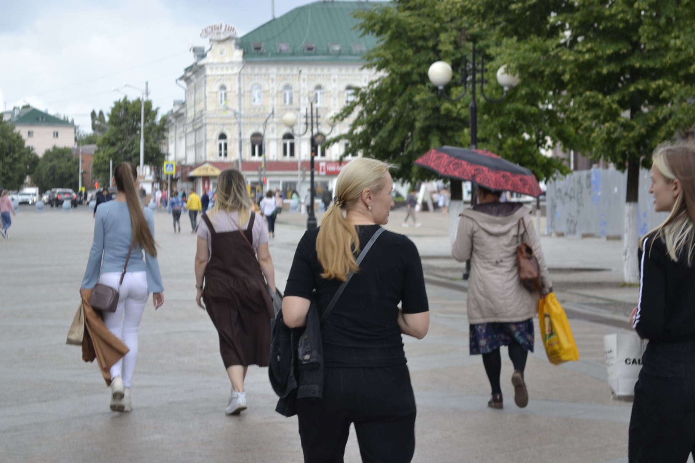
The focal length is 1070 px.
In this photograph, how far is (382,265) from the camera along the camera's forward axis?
3.85 m

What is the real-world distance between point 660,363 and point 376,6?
2331 centimetres

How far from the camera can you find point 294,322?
3837mm

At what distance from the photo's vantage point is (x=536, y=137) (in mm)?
23362

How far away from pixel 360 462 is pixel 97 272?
259 centimetres

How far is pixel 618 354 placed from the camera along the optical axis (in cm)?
415

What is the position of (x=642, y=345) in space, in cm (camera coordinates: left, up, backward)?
(-116, -45, -419)

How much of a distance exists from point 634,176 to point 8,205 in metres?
22.8

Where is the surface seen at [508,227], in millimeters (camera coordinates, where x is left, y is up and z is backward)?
(-1156, 30, -7665)

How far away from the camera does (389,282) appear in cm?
388

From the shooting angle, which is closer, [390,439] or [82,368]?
[390,439]

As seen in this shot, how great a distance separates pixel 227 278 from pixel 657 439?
4.41 meters

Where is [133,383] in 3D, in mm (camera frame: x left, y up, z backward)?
(1768, -1261, -8873)

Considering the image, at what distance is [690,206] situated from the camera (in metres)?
3.67

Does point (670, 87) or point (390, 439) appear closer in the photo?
point (390, 439)

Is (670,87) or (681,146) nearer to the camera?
(681,146)

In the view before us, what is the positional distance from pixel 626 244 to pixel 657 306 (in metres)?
15.3

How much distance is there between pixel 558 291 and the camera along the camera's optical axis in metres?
17.5

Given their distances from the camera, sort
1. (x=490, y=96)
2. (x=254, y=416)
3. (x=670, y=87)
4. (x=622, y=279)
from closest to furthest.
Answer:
(x=254, y=416)
(x=670, y=87)
(x=622, y=279)
(x=490, y=96)

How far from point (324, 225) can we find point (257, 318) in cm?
391

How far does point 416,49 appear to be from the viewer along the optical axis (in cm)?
2607

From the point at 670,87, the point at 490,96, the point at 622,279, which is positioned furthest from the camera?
the point at 490,96

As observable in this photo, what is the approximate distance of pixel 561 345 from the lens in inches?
289
